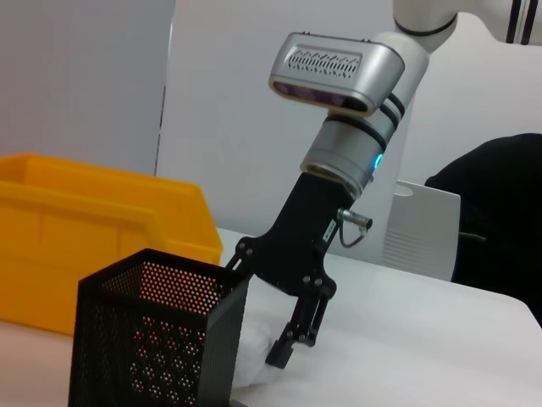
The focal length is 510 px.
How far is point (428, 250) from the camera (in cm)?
162.7
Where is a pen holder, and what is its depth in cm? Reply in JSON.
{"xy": [158, 321], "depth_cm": 26.0}
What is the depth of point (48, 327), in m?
0.427
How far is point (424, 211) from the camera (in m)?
1.597
